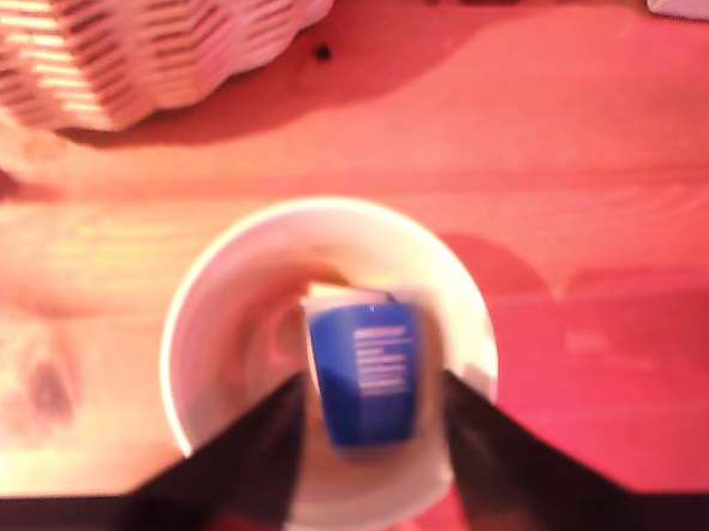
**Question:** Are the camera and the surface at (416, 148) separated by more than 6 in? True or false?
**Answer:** True.

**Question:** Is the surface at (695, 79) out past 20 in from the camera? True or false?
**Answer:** False.

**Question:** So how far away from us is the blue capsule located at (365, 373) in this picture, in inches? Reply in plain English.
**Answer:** Its depth is about 5.9 in.

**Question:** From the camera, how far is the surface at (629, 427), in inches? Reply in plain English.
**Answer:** It's about 8.5 in away.

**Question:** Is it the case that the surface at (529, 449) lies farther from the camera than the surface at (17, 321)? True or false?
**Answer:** False.

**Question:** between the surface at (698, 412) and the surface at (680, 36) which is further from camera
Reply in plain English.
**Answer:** The surface at (680, 36).

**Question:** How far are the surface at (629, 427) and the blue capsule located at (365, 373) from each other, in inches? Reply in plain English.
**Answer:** About 5.1 in.

